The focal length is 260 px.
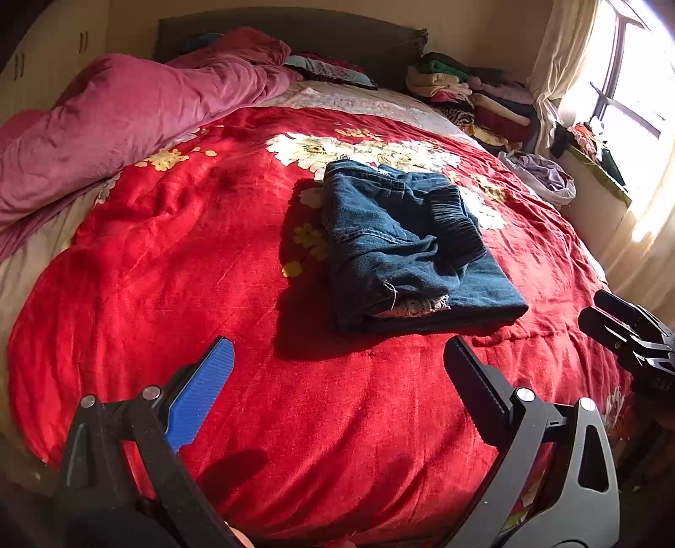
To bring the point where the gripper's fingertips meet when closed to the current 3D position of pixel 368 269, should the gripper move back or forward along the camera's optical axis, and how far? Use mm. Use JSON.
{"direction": "forward", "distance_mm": 35}

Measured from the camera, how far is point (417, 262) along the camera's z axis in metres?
0.178

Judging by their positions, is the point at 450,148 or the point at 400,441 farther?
the point at 450,148

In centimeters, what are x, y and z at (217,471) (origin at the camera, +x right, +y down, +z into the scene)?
(-7.0, 11.9, 10.5)

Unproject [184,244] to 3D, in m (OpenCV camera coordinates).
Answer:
(-0.140, -0.022, 0.209)

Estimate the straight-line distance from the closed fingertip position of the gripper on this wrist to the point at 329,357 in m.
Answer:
0.044

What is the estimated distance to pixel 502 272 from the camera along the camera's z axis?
241 mm

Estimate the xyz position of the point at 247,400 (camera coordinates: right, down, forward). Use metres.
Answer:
(-0.055, 0.081, 0.138)

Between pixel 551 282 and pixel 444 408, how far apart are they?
0.260 meters

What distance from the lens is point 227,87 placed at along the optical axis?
1.622ft

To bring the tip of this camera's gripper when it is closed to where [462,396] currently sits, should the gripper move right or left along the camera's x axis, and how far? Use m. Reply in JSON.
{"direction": "right", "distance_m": 0.052}

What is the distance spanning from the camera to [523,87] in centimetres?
125.2

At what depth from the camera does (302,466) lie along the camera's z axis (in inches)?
4.66

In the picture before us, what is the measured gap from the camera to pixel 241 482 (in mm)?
104

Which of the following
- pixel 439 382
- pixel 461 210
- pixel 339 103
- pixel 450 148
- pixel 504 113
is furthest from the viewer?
pixel 504 113

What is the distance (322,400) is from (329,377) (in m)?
0.016

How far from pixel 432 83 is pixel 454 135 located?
2.919 ft

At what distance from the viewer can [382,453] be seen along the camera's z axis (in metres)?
0.129

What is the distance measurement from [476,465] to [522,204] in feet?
1.482

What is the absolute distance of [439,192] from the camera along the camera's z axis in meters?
0.239

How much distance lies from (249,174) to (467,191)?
346 mm

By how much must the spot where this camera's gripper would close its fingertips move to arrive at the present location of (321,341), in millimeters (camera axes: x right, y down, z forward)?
(-10, 15, 43)

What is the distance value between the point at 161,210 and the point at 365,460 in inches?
11.88

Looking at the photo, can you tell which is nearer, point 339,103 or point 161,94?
point 161,94

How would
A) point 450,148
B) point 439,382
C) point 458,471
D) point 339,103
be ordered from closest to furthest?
point 458,471 → point 439,382 → point 450,148 → point 339,103

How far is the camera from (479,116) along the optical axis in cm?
134.0

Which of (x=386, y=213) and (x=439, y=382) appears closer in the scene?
(x=439, y=382)
